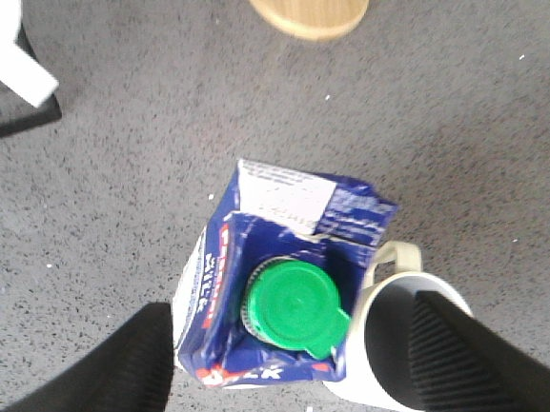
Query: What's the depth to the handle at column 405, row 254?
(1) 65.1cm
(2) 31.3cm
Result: (2)
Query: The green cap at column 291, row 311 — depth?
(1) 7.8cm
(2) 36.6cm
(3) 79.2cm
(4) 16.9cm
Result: (4)
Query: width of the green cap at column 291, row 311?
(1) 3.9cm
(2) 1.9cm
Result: (1)
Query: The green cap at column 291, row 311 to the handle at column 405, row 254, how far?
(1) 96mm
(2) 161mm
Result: (2)
